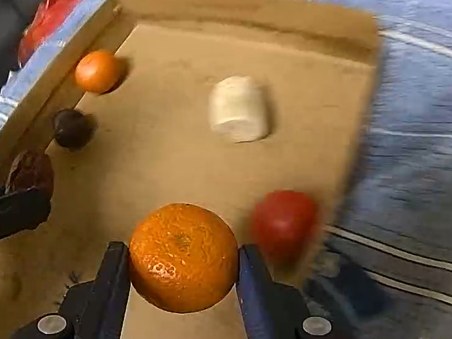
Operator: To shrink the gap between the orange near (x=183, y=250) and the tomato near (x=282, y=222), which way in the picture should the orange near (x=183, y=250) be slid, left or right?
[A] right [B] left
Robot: A
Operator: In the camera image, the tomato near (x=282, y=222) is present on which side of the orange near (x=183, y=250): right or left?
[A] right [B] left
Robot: A
